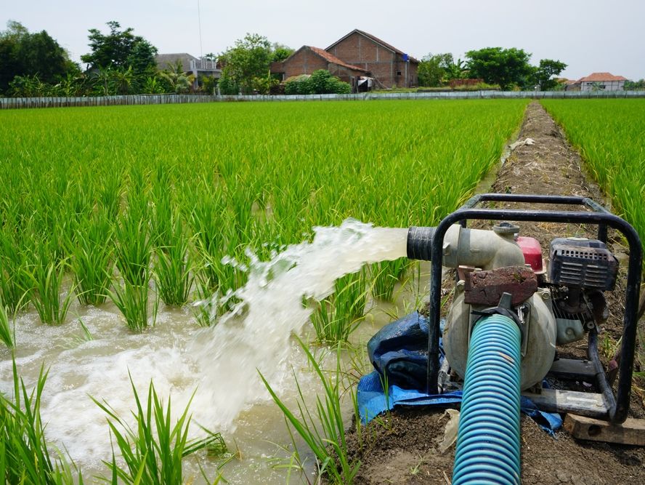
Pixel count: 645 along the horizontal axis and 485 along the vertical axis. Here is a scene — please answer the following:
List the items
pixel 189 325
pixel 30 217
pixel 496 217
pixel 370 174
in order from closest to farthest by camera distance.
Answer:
pixel 496 217, pixel 189 325, pixel 30 217, pixel 370 174

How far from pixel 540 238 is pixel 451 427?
1849mm

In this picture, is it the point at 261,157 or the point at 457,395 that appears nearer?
the point at 457,395

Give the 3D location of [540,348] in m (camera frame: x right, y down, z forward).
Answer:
(0.53, 0.26, 1.26)

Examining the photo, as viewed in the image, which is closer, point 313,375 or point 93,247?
point 313,375

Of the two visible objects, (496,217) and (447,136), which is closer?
(496,217)

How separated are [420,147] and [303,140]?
1398mm

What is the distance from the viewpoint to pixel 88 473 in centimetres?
131

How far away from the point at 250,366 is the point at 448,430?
0.76m

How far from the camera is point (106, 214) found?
8.75ft

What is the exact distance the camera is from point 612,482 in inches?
44.5

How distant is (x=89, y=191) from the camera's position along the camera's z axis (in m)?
3.27

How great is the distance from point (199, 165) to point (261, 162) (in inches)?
21.8

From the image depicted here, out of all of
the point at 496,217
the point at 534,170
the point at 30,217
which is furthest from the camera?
the point at 534,170

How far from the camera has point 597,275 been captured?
1232 mm

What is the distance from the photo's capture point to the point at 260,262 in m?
2.21

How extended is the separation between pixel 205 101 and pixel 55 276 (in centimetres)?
3340

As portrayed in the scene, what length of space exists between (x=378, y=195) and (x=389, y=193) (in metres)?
0.07

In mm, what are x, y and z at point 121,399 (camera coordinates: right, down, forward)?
(-627, 490, 1636)

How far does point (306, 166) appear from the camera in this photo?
13.4 feet

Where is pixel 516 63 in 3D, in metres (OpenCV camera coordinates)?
(16.63, -15.29, 44.84)

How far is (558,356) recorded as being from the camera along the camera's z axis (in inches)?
65.9

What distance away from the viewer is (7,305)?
212cm
